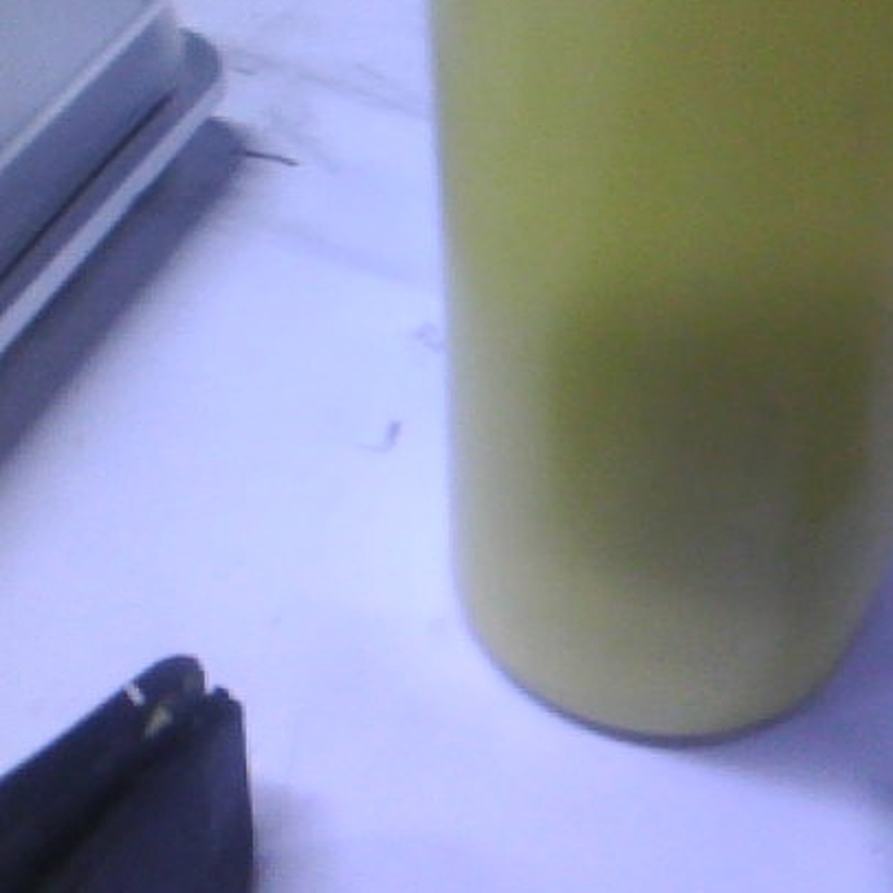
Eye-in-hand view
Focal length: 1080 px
> tcp to the scale located at (31, 75) along the approach axis, how far
Measure in inches. A rough figure will do. Format: JSON
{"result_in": 4}
> Is the cup located at (762, 168) on the gripper's right or left side? Format: JSON
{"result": "right"}
> What's the sideways correction so the jaws line up with the scale located at (31, 75), in inches? A rough figure will do. Format: JSON Use signs: + is right.
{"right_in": -4}
> Find the depth of the cup located at (762, 168). Measure in inches. A rough figure will do. Format: JSON
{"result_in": 3}
